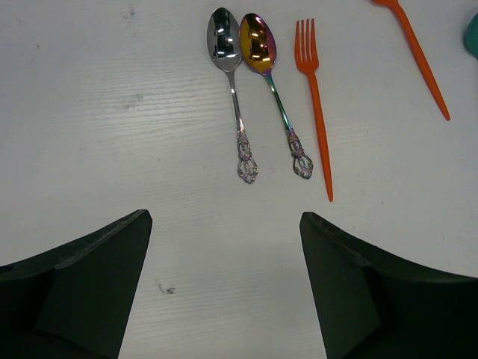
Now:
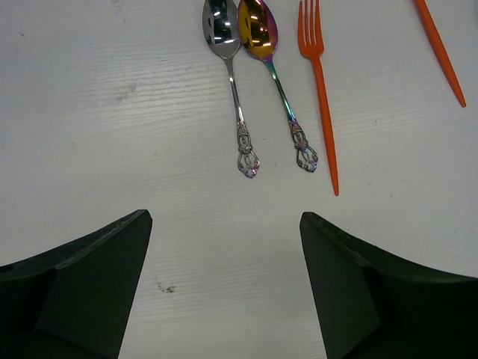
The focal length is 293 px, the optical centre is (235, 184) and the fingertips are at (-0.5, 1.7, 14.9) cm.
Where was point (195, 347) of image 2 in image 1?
[193, 348]
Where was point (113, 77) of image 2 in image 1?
[121, 86]
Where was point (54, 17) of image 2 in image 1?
[68, 30]
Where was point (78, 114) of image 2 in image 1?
[87, 120]
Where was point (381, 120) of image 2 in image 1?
[372, 131]
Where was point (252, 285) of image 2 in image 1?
[250, 287]
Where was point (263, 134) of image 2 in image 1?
[262, 142]
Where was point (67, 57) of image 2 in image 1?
[79, 67]
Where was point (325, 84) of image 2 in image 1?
[320, 97]
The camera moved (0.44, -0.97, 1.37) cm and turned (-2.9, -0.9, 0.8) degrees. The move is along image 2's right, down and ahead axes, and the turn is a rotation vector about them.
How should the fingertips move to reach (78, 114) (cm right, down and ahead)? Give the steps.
Same point in image 1: (87, 120)
Lens distortion: small
With the camera's turn undone = (87, 120) rotated by (2.9, 0.9, -0.8) degrees = (90, 107)
Disparity in x = 90 - 78 = 12 px
Pixels from centre = 90 - 235 = -145 px
Depth = (focal length * move right - pixels from centre * move ahead) / disparity = (293 * 0.44 - (-145) * 1.37) / 12 = (128.92 - (-198.65)) / 12 = 327.57 / 12 = 27.3 cm
Right of the camera: about -14.9 cm
Down from the camera: about -6.6 cm
From the fingertips = (right, down, depth) - fingertips = (-14.9, -6.6, 27.3) - (-0.5, 1.7, 14.9) = (-14.4, -8.3, 12.4) cm
If I closed now, would that point be between the fingertips? no
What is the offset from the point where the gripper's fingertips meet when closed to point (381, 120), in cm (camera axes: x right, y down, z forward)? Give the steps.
Same point in image 1: (372, 131)
Lens distortion: small
With the camera's turn undone = (372, 131) rotated by (2.9, 0.9, -0.8) degrees = (378, 113)
Disparity in y = 113 - 120 = -7 px, too small to triangulate
Estimated depth: about 27.6 cm
Right of the camera = (x - centre x) * depth / focal length = (381 - 235) * 27.6 / 293 = 13.8 cm
Down from the camera = (y - centre y) * depth / focal length = (120 - 184) * 27.6 / 293 = -6.0 cm
From the fingertips = (right, down, depth) - fingertips = (13.8, -6.0, 27.6) - (-0.5, 1.7, 14.9) = (14.3, -7.7, 12.7) cm
If I closed now, would that point be between the fingertips? no
